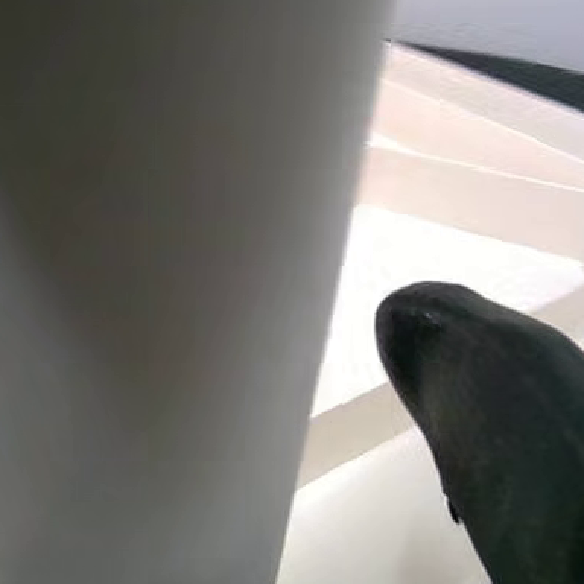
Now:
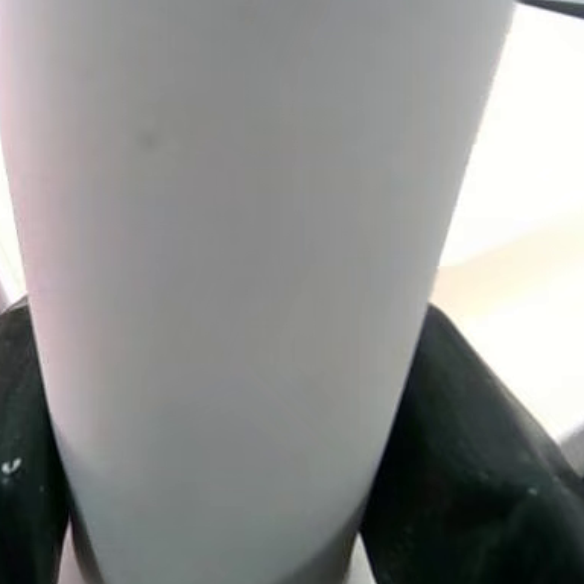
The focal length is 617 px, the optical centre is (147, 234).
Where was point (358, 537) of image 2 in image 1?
out of view
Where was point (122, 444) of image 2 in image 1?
out of view
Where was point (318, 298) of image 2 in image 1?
out of view
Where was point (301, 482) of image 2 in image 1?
out of view
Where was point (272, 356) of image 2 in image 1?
out of view
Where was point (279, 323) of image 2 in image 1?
out of view
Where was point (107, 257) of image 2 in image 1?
out of view
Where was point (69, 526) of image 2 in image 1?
out of view
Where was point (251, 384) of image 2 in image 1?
out of view
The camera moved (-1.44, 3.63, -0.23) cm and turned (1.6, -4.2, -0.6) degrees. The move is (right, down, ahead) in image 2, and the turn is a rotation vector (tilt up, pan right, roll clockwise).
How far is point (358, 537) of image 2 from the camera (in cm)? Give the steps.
In image 1: out of view, so can't triangulate
Depth by eye ≈ 7.1 cm
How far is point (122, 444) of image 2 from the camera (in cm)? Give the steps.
In image 1: out of view, so can't triangulate
Depth by eye ≈ 5.7 cm
